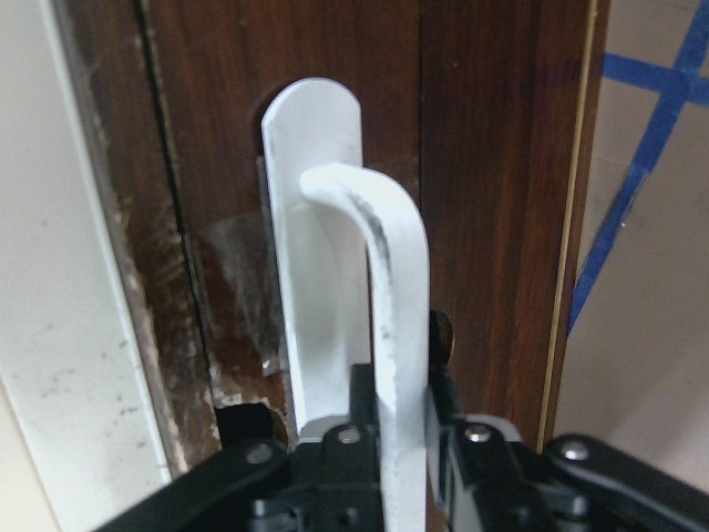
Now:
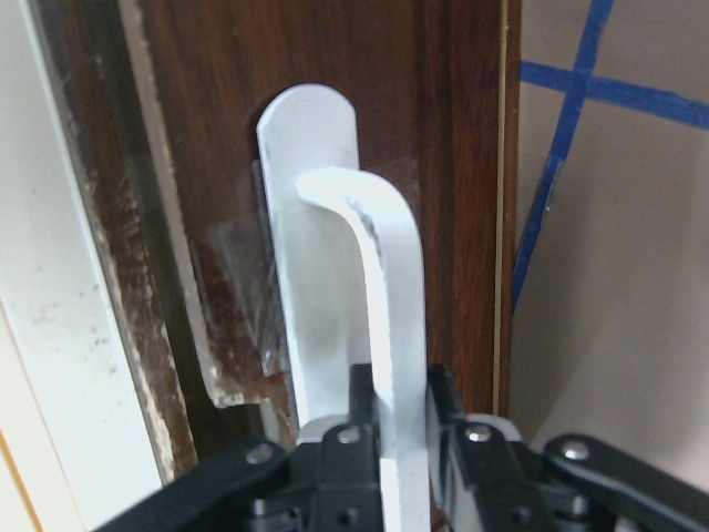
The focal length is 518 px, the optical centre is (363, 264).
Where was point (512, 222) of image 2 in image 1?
[577, 236]
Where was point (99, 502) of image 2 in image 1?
out of view
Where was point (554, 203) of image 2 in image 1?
[632, 219]
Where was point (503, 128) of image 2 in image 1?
[580, 130]
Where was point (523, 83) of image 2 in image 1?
[606, 80]
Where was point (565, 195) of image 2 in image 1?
[647, 211]
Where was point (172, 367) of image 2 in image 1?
[215, 437]
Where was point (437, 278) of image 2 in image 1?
[500, 304]
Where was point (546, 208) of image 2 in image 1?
[622, 225]
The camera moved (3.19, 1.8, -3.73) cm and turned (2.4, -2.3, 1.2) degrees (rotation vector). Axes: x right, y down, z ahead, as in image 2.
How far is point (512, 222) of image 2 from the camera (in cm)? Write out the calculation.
In image 1: (577, 236)
Lens distortion: small
Without the rotation = (577, 236) rotated by (-2.4, 2.3, -1.2) degrees = (601, 253)
Parallax in x = 601 - 512 = 89 px
Pixels from centre = 601 - 363 = 238 px
Depth = (focal length × move right - pixels from centre × move ahead) / parallax = (518 × 3.19 - 238 × (-3.73)) / 89 = (1652.42 - (-887.74)) / 89 = 2540.16 / 89 = 28.5 cm
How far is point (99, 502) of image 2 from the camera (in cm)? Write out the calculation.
In image 1: out of view, so can't triangulate
Depth by eye ≈ 17.8 cm
